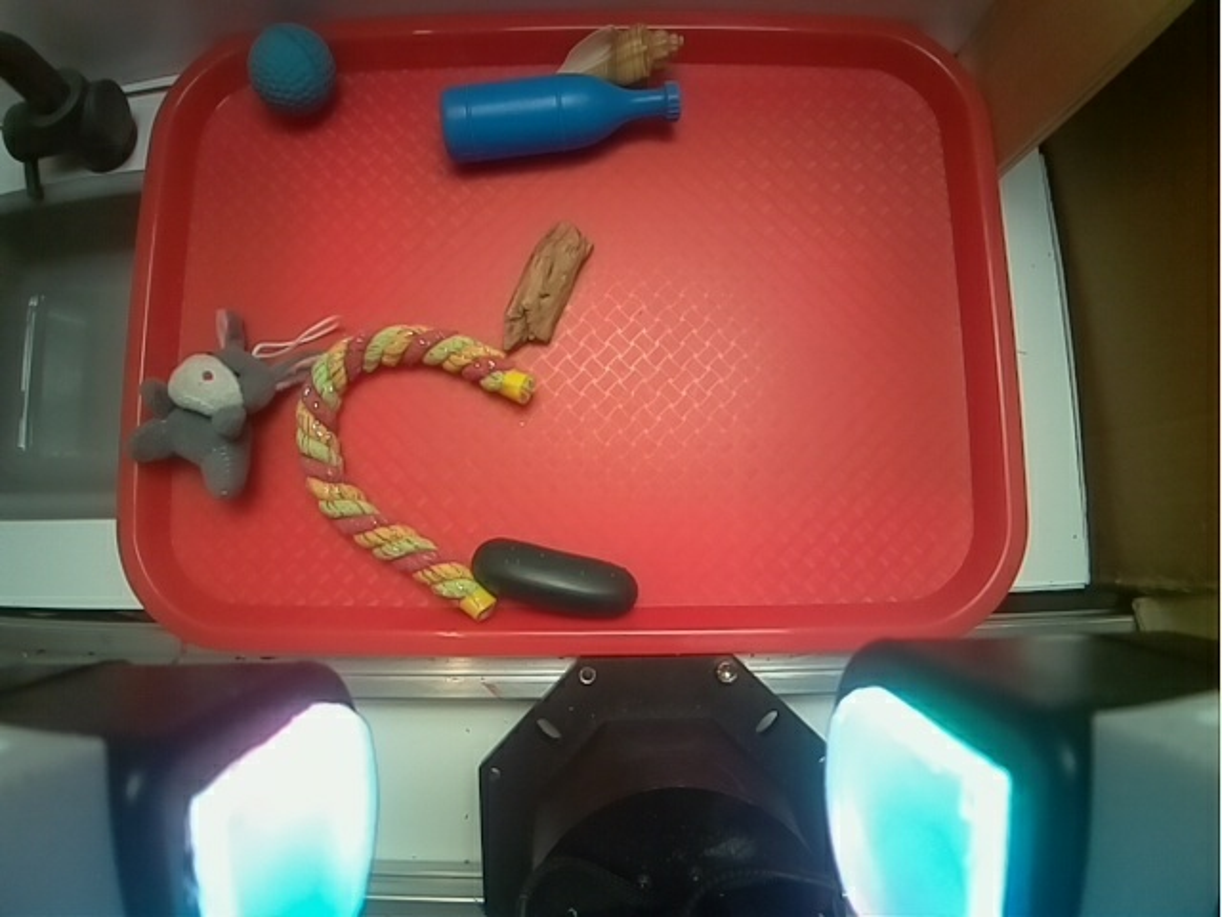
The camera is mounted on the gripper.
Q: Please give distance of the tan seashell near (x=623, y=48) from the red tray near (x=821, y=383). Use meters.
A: 0.181
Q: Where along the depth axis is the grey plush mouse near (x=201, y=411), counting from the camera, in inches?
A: 10.6
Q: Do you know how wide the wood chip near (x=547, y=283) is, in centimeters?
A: 2.4
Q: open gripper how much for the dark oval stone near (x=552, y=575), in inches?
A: 1.0
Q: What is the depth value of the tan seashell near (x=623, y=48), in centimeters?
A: 28.3
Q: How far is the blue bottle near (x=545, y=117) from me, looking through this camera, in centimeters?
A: 28.3
